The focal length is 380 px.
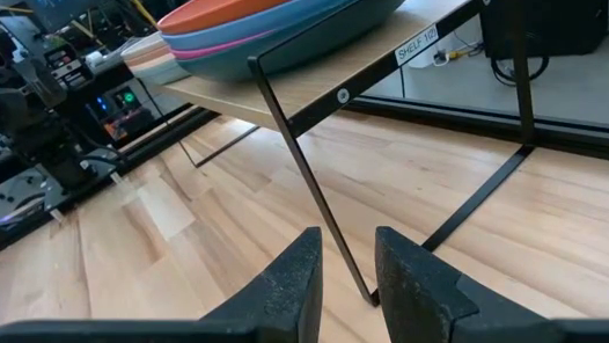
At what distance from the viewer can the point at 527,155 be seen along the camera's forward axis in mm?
314

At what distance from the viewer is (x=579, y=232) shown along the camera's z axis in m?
0.238

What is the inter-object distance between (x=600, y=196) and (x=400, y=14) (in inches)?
7.53

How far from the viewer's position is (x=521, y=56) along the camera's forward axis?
0.956ft

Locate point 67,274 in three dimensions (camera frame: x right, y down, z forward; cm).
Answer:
(-29.2, 12.7, 46.8)

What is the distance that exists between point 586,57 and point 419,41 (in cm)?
212.9

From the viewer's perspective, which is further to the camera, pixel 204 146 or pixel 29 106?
pixel 204 146

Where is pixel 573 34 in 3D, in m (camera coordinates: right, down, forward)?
(1.363, -0.695, 1.828)

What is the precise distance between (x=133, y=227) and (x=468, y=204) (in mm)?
413

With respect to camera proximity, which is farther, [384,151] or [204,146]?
[204,146]

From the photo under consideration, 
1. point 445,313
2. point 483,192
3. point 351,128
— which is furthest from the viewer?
point 351,128

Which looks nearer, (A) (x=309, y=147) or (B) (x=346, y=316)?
(B) (x=346, y=316)

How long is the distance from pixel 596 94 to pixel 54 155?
1919 millimetres

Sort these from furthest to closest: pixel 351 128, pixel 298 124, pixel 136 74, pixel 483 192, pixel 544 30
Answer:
pixel 544 30 → pixel 351 128 → pixel 136 74 → pixel 483 192 → pixel 298 124

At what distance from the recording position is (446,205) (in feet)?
1.006

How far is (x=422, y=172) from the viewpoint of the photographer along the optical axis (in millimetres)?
355

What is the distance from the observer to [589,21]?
1774 millimetres

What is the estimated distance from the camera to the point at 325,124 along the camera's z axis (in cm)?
52.7

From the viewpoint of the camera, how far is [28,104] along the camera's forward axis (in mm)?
499

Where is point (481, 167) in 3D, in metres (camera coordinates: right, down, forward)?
(0.158, -0.004, 0.327)

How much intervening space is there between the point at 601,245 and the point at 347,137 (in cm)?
29.4

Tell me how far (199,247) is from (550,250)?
32.0cm

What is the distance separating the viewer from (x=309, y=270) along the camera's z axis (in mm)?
76
